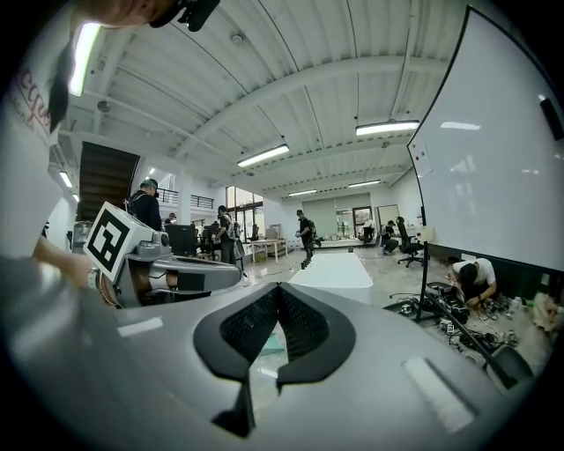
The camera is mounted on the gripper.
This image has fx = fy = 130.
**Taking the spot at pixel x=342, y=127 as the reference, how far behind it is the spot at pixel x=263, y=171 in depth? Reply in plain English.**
It's 4.4 feet deeper.

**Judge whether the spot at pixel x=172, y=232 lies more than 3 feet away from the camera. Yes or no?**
yes

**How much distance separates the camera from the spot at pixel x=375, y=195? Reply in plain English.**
Its depth is about 14.6 feet.

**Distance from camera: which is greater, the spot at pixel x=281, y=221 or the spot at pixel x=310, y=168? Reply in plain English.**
My answer is the spot at pixel x=281, y=221.

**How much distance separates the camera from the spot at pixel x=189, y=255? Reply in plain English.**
Roughly 5.4 feet from the viewpoint.

